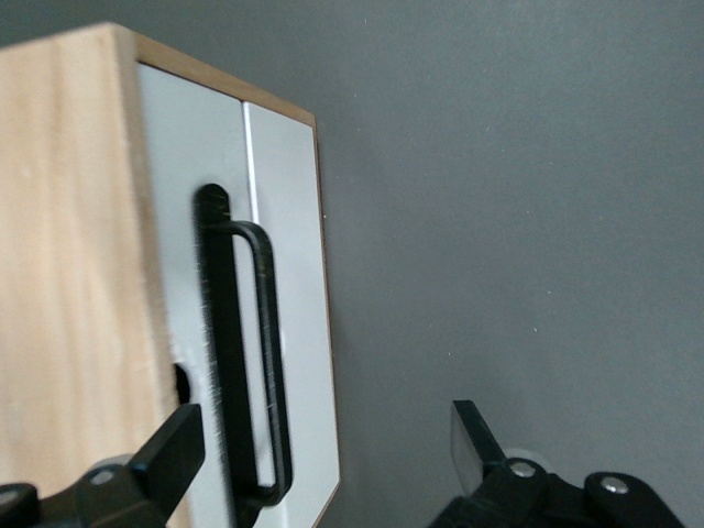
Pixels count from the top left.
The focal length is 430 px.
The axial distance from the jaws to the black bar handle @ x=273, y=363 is 7 cm.
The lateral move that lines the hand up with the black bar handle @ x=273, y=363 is 3 cm to the left.
